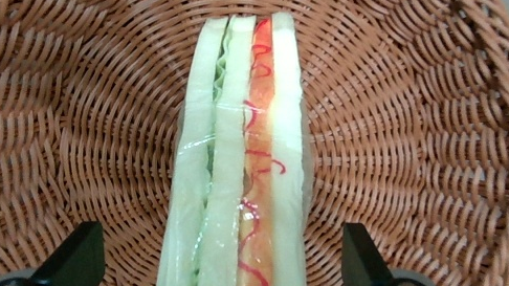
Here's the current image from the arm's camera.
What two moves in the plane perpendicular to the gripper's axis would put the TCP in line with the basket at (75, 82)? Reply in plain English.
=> Move 9.2 cm to the left and 4.9 cm up.
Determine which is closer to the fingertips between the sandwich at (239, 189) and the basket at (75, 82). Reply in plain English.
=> It's the sandwich that's closer.
